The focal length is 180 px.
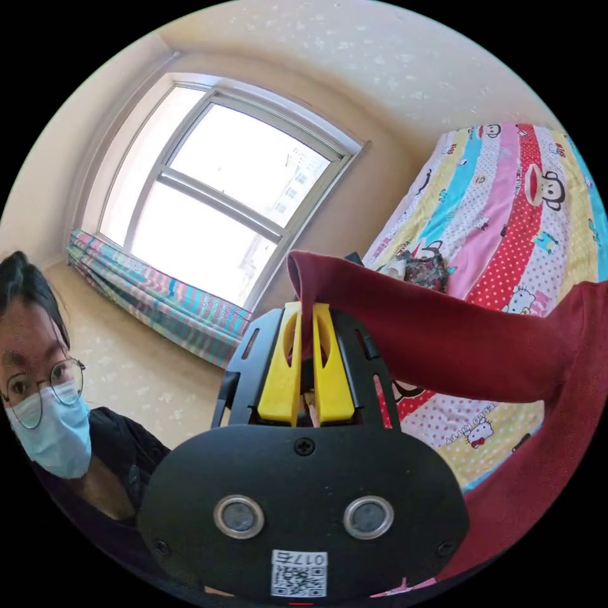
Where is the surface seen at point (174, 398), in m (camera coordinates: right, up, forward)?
(-0.938, -0.636, 0.969)

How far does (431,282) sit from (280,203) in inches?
49.09

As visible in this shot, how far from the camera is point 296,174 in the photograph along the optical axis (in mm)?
1154

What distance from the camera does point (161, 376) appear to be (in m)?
1.020

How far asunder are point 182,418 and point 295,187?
6.218 feet

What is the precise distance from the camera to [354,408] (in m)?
0.061

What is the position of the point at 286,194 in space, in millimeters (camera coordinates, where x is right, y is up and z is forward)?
(-146, 908, 1220)

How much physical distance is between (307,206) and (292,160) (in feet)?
1.373

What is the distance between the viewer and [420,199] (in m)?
0.631

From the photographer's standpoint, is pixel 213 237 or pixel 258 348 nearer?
pixel 258 348

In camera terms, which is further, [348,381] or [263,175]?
[263,175]

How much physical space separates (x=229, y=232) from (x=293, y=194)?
59.2 centimetres

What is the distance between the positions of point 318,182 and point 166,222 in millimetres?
1295

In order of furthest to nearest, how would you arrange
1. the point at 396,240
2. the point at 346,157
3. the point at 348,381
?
1. the point at 346,157
2. the point at 396,240
3. the point at 348,381

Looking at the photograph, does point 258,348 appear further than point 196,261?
No

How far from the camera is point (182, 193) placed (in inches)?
40.90

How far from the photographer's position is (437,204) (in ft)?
1.758

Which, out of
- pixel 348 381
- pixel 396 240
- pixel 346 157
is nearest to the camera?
pixel 348 381

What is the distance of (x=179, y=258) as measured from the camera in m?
1.247

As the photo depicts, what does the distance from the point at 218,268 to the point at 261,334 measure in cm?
149.5

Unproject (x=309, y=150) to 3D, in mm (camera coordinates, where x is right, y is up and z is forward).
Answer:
(34, 1259, 1060)

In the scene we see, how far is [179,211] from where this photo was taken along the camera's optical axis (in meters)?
1.101

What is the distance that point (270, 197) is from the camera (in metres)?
1.211
